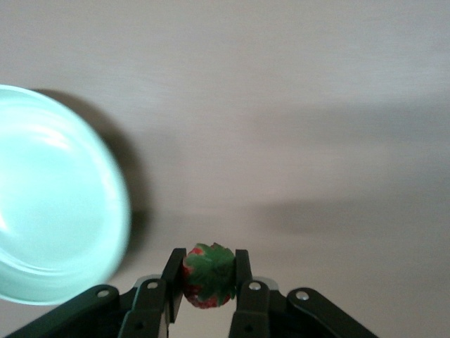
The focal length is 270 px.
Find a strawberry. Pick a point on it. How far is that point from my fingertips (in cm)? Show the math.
Where the fingertips would meet: at (210, 275), depth: about 16.4 cm
Strawberry: at (208, 274), depth: about 13.1 cm
Forward = object depth - fingertip depth = 13.1 - 16.4 = -3.3 cm
Right of the fingertips: about 0.1 cm
Down from the fingertips: about -1.3 cm
Straight-line distance = sqrt(forward^2 + right^2 + down^2) = sqrt((-3.3)^2 + 0.1^2 + (-1.3)^2) = 3.5 cm
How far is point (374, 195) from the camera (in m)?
0.234
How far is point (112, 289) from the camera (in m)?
0.113
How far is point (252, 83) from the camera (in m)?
0.225
